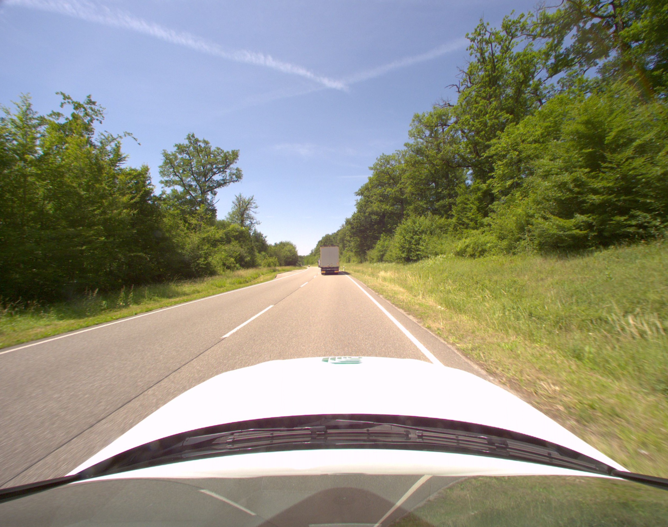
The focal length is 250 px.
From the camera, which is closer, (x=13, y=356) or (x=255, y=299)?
(x=13, y=356)

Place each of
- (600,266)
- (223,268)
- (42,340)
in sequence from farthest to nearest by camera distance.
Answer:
(223,268)
(600,266)
(42,340)

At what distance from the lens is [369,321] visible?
6419 mm

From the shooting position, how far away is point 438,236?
81.3ft

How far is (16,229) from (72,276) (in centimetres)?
377

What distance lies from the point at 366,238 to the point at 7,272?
6444cm

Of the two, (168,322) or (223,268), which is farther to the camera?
(223,268)

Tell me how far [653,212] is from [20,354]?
1688 centimetres

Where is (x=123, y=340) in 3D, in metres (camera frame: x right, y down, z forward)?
(-4.55, 1.63, 5.29)

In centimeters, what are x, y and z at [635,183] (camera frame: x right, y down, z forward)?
(979, -258, 825)

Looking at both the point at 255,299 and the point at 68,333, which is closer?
the point at 68,333

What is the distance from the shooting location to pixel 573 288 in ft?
22.9

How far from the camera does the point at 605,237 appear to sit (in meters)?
8.95

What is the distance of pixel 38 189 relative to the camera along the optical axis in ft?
35.6

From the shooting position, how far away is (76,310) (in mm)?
9212

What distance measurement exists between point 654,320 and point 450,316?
369cm

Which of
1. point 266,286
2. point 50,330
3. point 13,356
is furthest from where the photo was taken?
point 266,286

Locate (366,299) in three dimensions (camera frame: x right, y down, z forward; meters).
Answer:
(1.15, 1.53, 10.43)

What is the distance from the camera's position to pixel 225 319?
709 cm

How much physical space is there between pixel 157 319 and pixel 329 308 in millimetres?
5181

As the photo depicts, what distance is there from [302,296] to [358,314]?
5.00 meters

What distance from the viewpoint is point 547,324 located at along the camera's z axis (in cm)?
551

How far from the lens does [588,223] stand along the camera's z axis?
930 cm
